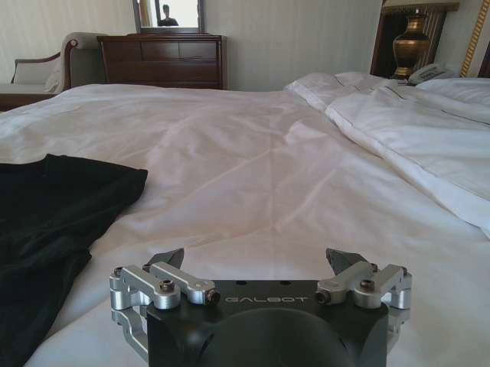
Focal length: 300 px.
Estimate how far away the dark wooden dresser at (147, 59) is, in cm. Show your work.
Actual span ≈ 116.5 cm
Edge pixels: (102, 59), (225, 61)
Span in pixels = √((225 - 102)² + (61 - 59)²) = 123 px
Depth = focal length × actual span / span in pixels = 300 × 116.5 / 123 = 284.1 cm
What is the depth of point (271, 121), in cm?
81.6
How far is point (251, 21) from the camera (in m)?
3.057
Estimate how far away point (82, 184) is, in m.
0.484
